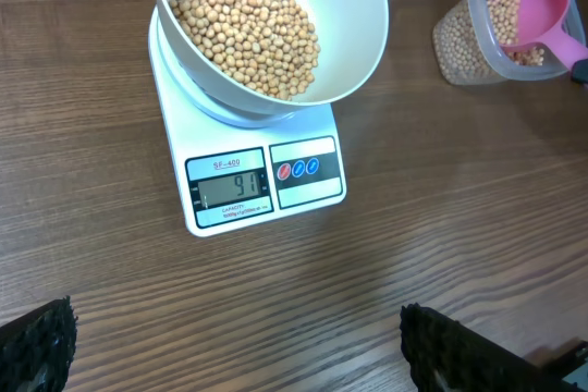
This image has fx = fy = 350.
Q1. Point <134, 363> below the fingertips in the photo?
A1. Yes.

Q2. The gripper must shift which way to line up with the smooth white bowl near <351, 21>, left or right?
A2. Right.

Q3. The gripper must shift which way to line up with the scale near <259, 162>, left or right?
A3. Right.

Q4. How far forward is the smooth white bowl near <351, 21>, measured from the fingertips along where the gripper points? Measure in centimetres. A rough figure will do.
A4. Approximately 24 cm.

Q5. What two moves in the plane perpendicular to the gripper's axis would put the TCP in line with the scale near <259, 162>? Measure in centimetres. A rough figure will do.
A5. 1 cm right, 3 cm down.

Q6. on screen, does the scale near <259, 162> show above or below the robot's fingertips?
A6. Above.

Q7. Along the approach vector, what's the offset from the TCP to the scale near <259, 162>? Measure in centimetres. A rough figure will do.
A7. Approximately 21 cm.

